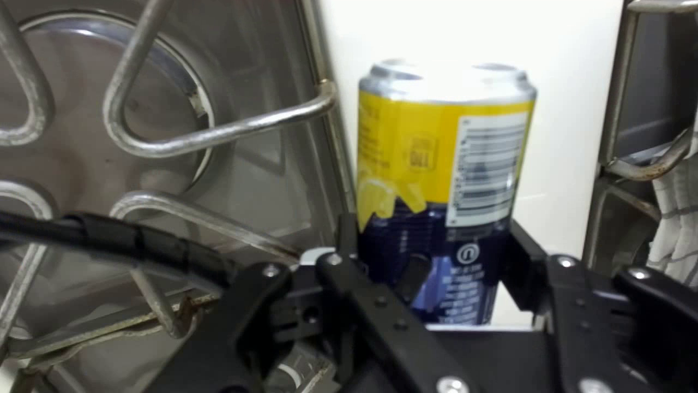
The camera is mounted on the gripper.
(1) Estimate the true distance between point [622, 140] and point [408, 136]. I need it in cm.
Solution: 22.1
(2) So how far away from us is point [305, 136] in this picture in cm?
Solution: 21.9
(3) Could you tell me how far apart point [196, 217] and point [68, 71] really are in cm?
Solution: 8.3
(4) how far apart point [387, 31] and point [105, 17]
I need it in cm.
Solution: 12.4
